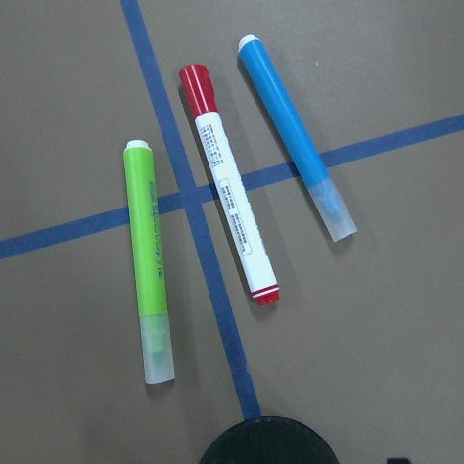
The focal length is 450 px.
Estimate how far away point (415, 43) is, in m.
0.290
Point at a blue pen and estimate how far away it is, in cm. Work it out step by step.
Pixel: (255, 58)
Opposite edges: (244, 36), (345, 236)
Span in pixels = √((345 − 244)² + (236 − 36)²) = 224 px
Actual span ≈ 13.2 cm
Depth = focal length × actual span ÷ span in pixels = 450 × 13.2 ÷ 224 = 26.5 cm
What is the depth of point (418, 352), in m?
0.261
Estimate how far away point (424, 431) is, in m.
0.255
